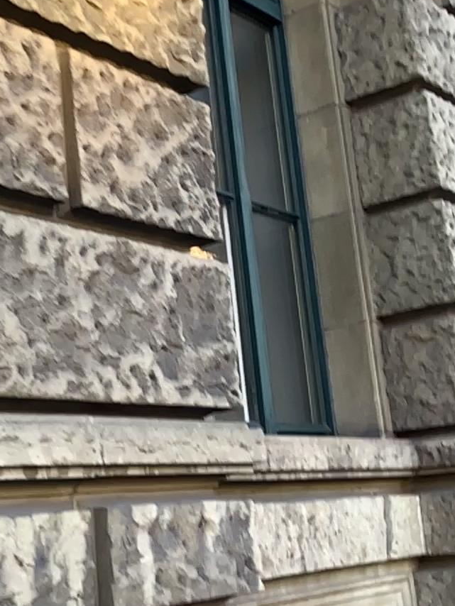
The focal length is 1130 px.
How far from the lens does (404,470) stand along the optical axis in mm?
4585

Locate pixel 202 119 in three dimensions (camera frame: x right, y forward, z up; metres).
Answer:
(-0.08, 3.50, 0.57)

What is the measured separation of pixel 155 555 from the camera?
2.88 meters

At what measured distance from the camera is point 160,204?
321cm

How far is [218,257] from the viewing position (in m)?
3.36

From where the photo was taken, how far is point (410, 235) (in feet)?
16.3

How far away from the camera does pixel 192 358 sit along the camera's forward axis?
3.19 metres

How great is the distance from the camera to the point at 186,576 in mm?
2962

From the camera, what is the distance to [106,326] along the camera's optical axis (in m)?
2.91

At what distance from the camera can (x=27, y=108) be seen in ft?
9.20
